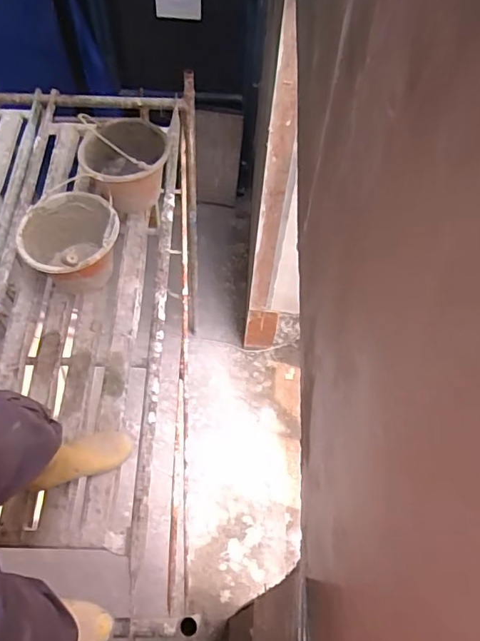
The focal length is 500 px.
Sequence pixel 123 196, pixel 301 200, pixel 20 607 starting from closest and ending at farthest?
pixel 20 607 < pixel 301 200 < pixel 123 196

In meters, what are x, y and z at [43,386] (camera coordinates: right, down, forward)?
(-0.548, 0.184, 1.362)

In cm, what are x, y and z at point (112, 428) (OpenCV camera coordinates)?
(-33.4, 28.2, 127.8)

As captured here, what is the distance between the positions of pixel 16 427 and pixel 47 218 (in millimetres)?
949

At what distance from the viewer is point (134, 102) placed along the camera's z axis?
203.0 centimetres

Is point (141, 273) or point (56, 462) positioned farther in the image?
point (141, 273)

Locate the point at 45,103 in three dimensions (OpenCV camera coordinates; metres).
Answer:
(-0.813, -0.904, 2.067)

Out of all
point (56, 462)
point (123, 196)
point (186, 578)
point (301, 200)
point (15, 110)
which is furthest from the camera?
point (186, 578)

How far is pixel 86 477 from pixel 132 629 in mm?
353

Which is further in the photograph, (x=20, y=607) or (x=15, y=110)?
(x=15, y=110)

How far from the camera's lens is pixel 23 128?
1.97m

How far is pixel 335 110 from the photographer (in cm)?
57.8

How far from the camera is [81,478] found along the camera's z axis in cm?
119.7

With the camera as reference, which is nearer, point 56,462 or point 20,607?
point 20,607

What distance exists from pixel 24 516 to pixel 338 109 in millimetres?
1110

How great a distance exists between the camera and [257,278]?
2.80 meters

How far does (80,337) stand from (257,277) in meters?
1.50

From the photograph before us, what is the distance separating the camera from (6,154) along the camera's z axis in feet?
6.14

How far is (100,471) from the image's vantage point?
1.20 meters

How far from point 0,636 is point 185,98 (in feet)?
6.44

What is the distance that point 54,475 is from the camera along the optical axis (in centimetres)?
114.9

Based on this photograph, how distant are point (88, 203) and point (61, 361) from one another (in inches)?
19.00

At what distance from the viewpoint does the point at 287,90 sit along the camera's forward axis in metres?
1.93
